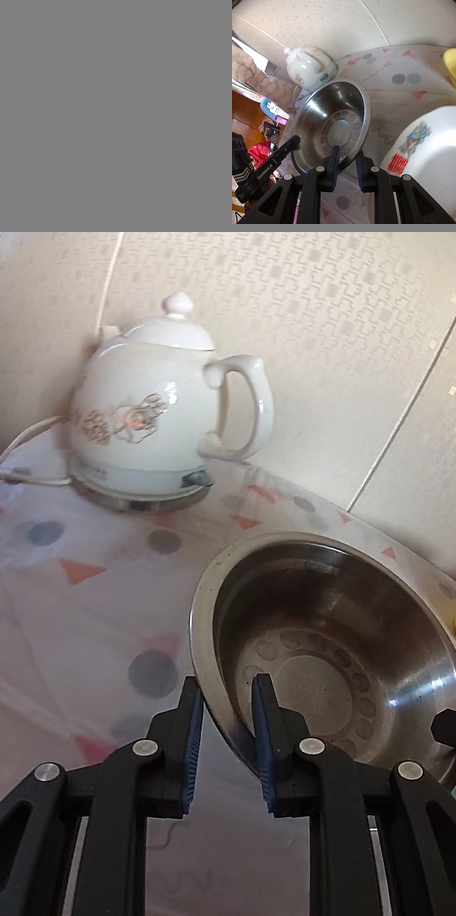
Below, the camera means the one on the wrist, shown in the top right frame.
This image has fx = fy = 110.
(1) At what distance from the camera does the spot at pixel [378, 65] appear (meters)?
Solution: It's about 0.252 meters away.
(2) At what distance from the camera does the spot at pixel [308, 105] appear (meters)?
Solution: It's about 0.205 meters away.
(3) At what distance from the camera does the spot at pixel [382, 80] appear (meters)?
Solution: It's about 0.222 meters away.
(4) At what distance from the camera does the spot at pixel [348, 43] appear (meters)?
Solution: It's about 0.314 meters away.
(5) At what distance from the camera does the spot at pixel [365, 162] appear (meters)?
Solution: It's about 0.084 meters away.
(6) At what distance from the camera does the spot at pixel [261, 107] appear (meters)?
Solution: It's about 1.245 meters away.
